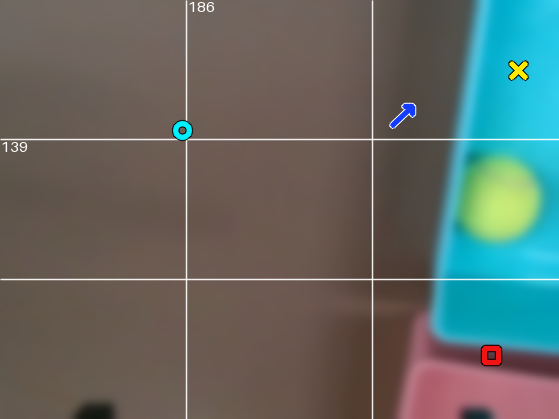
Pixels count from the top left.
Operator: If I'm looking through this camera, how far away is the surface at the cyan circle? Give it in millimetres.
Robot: Looks like 480 millimetres.
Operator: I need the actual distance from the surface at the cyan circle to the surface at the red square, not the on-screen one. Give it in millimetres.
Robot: roughly 301 millimetres
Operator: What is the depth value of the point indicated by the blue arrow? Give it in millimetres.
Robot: I'd estimate 442 millimetres.
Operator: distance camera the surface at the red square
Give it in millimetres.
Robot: About 438 millimetres.
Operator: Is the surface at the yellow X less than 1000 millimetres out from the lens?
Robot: Yes.
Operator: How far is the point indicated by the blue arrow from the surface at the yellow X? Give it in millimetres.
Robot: I'd say 84 millimetres.
